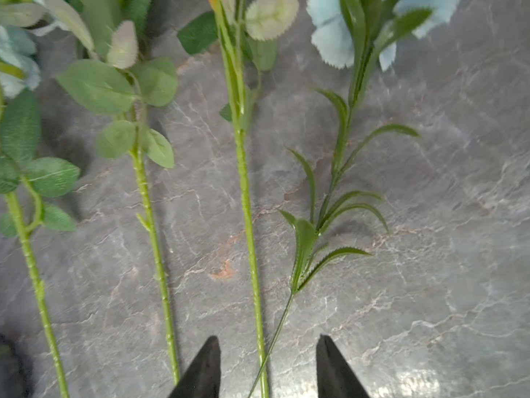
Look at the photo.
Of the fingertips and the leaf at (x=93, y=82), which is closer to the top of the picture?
The leaf at (x=93, y=82) is nearer the top of the picture than the fingertips.
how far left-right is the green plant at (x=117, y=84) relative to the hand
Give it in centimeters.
About 10.1 centimeters to the left.
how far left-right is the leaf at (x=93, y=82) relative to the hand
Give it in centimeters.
About 11.0 centimeters to the left.
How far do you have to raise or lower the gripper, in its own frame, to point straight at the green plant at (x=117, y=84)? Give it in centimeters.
Move 8.7 centimeters up.
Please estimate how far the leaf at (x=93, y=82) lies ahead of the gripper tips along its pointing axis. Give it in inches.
That'd be 4.3 inches.
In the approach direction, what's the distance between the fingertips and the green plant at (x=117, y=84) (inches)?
Close to 4.7 inches.
